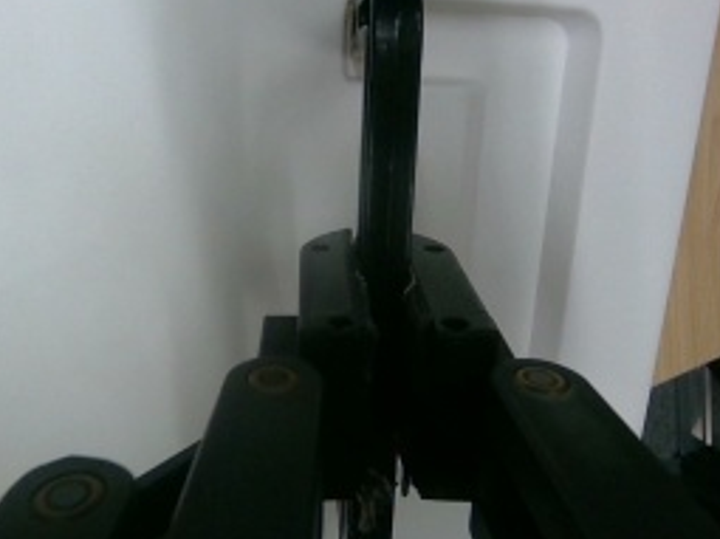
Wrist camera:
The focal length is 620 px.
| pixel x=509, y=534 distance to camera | 0.072 metres |
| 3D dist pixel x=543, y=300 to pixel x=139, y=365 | 0.143 metres |
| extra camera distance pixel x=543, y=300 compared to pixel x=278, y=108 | 0.046 metres |
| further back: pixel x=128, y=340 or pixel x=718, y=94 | pixel x=718, y=94 |
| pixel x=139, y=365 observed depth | 0.195 metres |
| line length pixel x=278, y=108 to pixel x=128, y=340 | 0.087 metres |
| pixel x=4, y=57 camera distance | 0.158 metres |
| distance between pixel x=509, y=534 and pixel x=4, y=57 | 0.168 metres |
